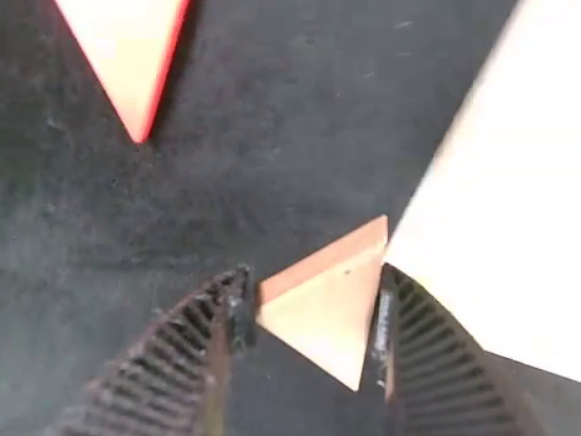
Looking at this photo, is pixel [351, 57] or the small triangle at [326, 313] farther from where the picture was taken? pixel [351, 57]
